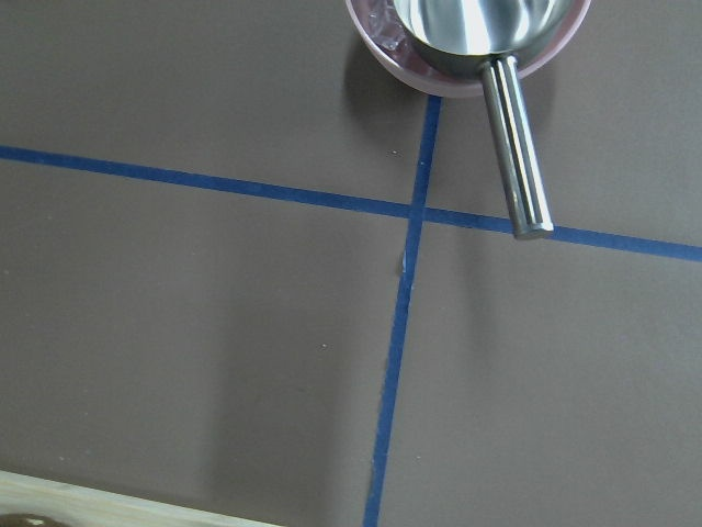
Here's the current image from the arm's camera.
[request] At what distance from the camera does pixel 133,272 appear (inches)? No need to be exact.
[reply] 15
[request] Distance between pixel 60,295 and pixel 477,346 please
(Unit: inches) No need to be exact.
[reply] 12
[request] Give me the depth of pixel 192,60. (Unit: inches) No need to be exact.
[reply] 15
